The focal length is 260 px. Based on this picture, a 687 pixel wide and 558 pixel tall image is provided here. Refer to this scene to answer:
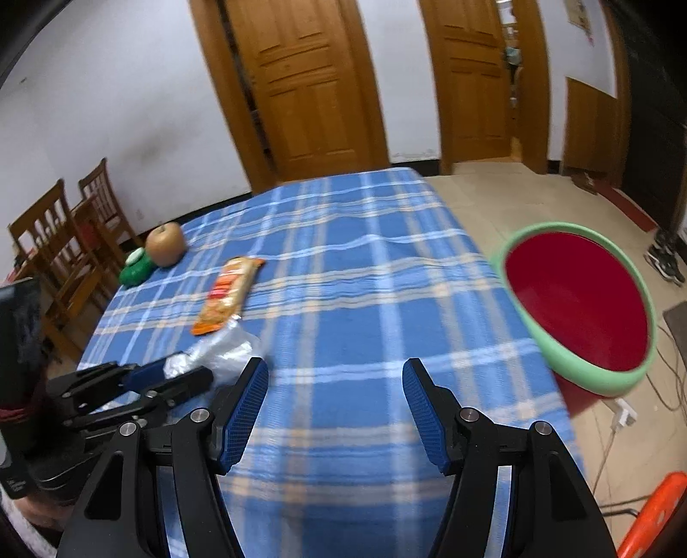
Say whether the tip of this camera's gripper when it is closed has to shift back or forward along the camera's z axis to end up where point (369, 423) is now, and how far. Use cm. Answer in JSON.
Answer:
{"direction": "forward", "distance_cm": 2.1}

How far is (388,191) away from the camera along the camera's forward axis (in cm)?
36.0

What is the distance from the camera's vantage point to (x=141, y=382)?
13.9cm

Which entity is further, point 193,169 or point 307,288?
point 193,169

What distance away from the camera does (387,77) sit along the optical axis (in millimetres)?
1155

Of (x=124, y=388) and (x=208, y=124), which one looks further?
(x=208, y=124)

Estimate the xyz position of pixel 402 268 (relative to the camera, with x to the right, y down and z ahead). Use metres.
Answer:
(0.060, -0.023, 0.240)

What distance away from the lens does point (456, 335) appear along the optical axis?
0.181 m

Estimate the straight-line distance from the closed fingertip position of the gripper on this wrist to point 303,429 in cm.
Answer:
6.2

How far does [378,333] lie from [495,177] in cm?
189.1

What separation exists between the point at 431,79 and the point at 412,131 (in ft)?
1.272

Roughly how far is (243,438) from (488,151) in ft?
7.917

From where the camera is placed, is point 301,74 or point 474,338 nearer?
point 474,338

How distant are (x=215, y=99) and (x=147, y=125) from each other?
575mm

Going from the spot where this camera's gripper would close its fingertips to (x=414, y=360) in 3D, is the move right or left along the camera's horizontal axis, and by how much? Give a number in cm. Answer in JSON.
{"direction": "right", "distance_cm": 3.2}

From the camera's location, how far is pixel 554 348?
0.152m

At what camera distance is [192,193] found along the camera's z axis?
5.550 ft

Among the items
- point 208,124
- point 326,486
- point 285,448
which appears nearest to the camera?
point 326,486

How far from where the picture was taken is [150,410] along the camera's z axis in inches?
4.14

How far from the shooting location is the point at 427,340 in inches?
7.26

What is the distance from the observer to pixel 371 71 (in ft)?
3.723

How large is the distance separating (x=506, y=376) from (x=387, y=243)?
173 millimetres

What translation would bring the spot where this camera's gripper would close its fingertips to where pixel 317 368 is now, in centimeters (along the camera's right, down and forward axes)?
(-1.6, 1.8, 5.7)

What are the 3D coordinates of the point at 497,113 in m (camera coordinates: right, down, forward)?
(1.293, -1.463, 1.487)

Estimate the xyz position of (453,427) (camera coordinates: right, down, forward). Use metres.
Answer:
(0.037, 0.043, 0.071)

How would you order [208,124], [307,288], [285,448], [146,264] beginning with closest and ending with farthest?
[285,448] < [307,288] < [146,264] < [208,124]

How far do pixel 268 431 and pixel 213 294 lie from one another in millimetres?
146
